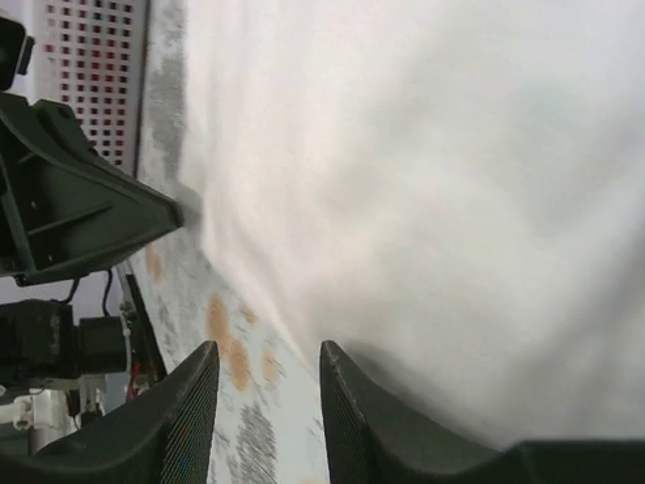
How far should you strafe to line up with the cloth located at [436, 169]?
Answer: 3.9 centimetres to the right
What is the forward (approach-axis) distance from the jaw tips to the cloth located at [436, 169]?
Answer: ~1.5 centimetres
